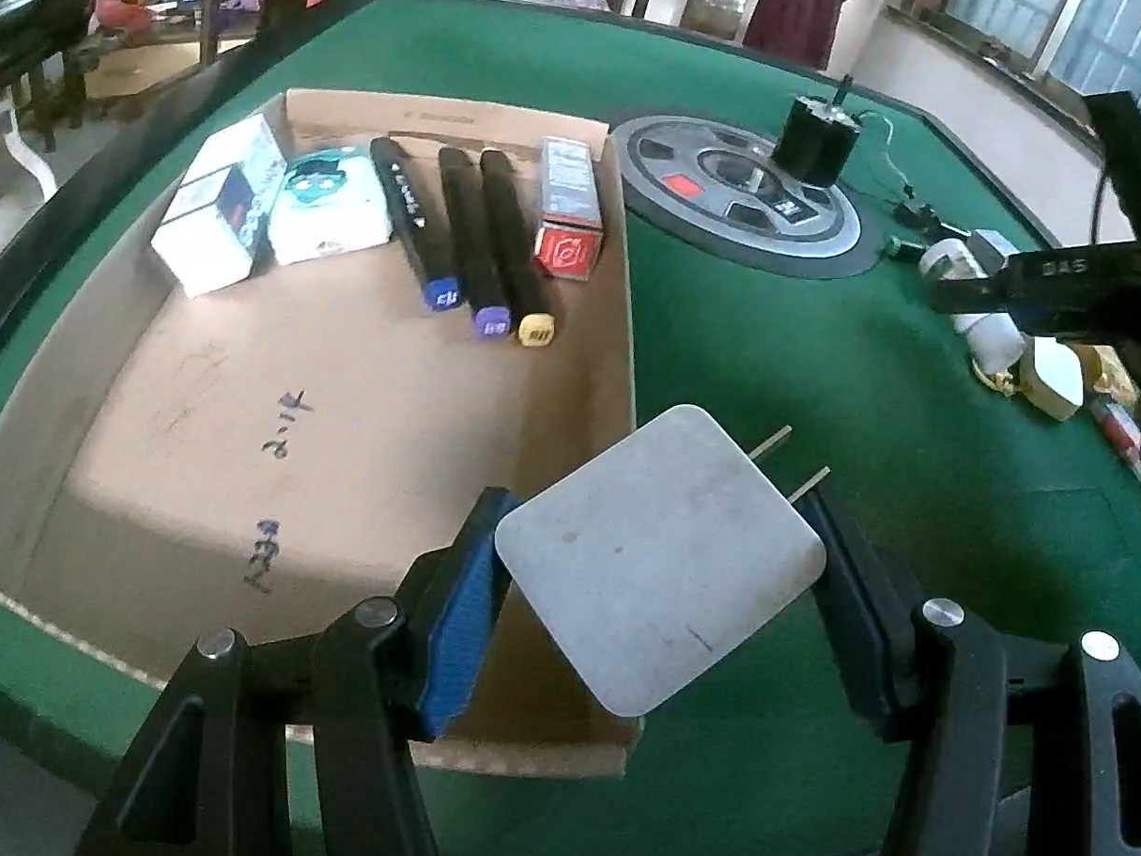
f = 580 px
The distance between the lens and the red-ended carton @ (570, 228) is 0.24 metres.
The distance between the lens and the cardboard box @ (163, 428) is 0.14 metres.
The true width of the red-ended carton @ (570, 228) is 0.03 metres.
